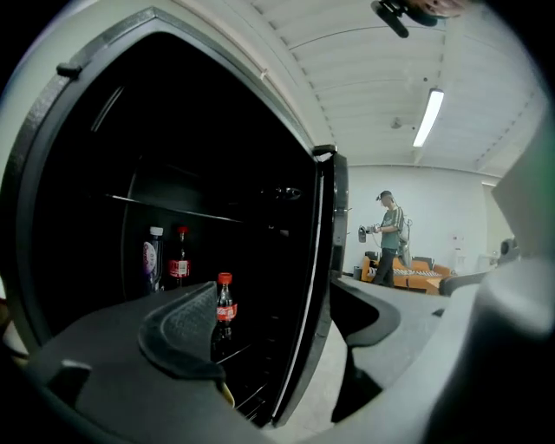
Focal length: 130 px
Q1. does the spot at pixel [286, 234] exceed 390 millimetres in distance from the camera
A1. no

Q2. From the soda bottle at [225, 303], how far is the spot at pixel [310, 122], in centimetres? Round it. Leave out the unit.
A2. 239

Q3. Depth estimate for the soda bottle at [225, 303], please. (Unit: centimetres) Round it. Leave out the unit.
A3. 23

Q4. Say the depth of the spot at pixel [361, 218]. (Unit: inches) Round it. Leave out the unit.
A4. 106

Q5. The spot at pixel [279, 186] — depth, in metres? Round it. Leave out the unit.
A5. 0.26

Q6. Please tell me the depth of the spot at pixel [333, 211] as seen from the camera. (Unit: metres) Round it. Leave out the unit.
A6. 0.24

